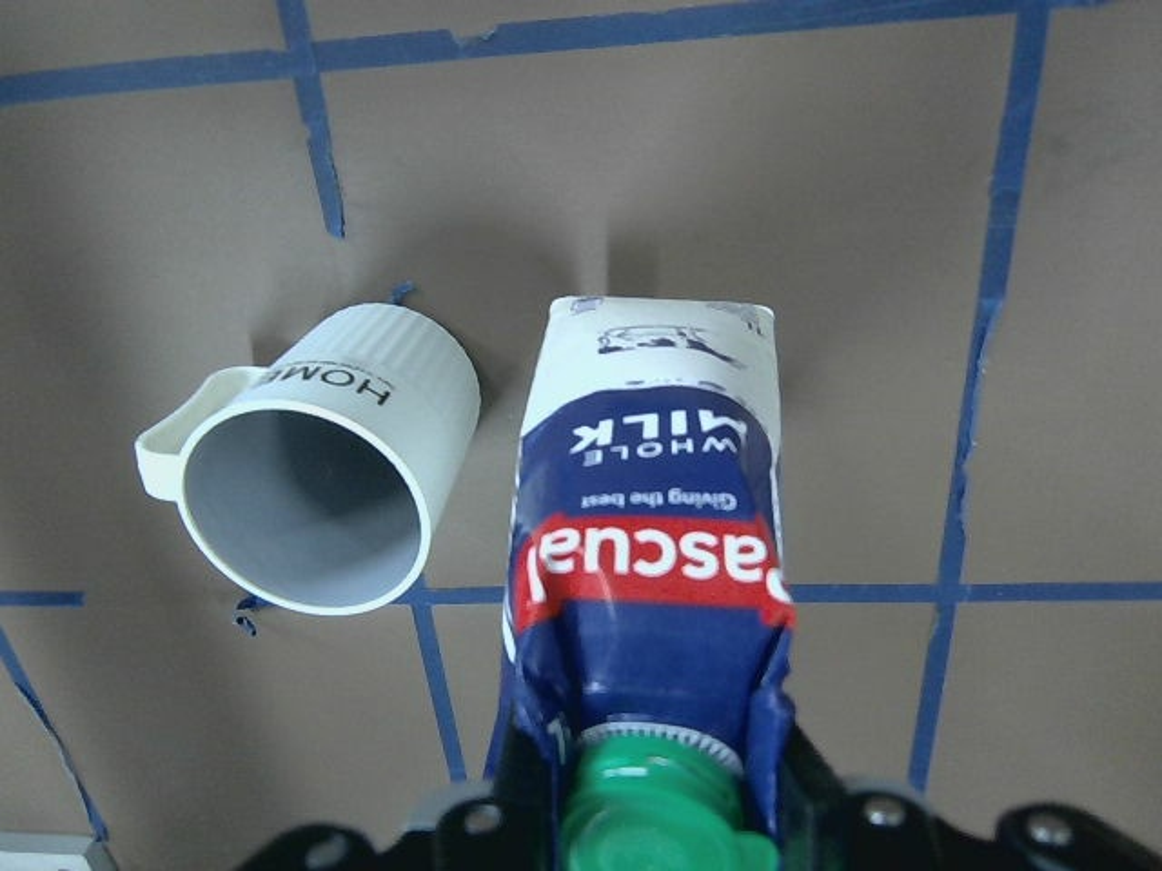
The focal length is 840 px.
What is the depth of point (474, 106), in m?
0.298
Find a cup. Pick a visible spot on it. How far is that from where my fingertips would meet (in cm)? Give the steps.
Where the fingertips would meet: pixel (646, 739), depth ≈ 16.0 cm
Cup: pixel (309, 470), depth ≈ 34.1 cm
Forward = object depth − fingertip depth = 34.1 − 16.0 = 18.1 cm
Right of the fingertips ≈ -12.3 cm
Down from the fingertips ≈ -4.3 cm
Total distance = √(forward² + right² + down²) = √(18.1² + (-12.3)² + (-4.3)²) = 22.3 cm
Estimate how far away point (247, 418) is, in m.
0.293
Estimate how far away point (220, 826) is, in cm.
50.9
